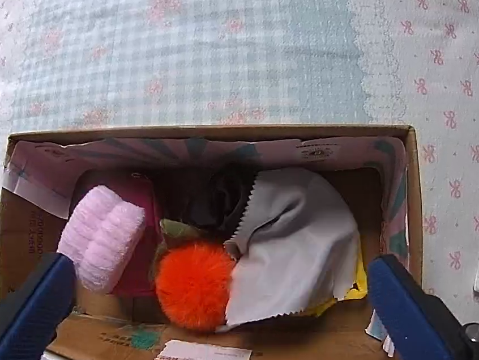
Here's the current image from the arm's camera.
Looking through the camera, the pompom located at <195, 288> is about 24.3 centimeters away.
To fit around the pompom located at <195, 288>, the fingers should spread 5.8 centimeters.
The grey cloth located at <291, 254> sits 23.0 centimeters from the camera.
